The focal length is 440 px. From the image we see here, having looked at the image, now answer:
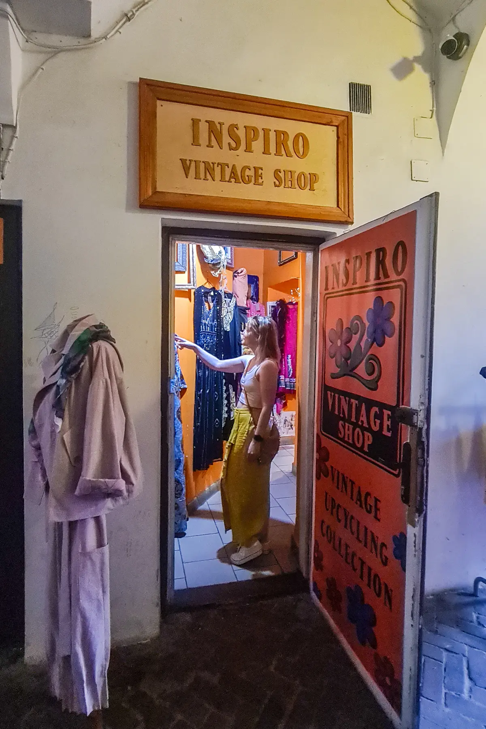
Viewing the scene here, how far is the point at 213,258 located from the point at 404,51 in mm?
1983

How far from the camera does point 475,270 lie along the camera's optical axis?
2416 mm

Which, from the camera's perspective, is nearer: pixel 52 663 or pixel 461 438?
pixel 52 663

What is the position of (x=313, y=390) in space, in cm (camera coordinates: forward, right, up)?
(247, 40, -14)

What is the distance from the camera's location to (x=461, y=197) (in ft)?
7.77

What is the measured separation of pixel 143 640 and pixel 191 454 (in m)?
1.60

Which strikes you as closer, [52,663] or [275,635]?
[52,663]

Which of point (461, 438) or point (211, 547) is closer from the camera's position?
point (461, 438)

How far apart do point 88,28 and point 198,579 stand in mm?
2801

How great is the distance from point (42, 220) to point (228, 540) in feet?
7.74

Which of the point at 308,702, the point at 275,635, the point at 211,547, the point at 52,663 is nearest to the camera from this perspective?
the point at 52,663

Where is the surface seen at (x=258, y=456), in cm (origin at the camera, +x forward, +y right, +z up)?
(276, 10, -58)

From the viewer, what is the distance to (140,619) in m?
2.10

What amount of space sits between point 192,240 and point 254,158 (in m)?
0.49

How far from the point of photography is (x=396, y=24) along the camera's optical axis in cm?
221

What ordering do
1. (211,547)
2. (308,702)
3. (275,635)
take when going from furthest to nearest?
(211,547)
(275,635)
(308,702)

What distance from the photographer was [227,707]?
1.76 m

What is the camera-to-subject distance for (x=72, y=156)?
1885 mm

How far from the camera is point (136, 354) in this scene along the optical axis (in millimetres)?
2025

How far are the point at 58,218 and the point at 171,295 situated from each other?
1.95 feet

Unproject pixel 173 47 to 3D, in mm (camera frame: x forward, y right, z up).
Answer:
(1959, -312, 1413)

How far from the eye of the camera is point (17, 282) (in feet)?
6.23

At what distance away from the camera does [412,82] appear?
7.38 ft
